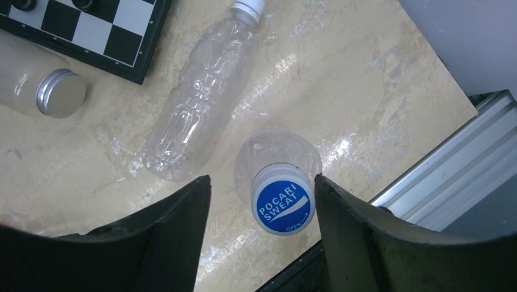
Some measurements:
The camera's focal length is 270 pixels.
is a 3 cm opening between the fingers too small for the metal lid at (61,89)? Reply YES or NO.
YES
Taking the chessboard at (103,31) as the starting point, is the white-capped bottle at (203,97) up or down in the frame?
down
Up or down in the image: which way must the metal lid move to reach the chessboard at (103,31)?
up
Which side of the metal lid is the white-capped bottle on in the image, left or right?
right
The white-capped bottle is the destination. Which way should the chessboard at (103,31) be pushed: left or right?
right
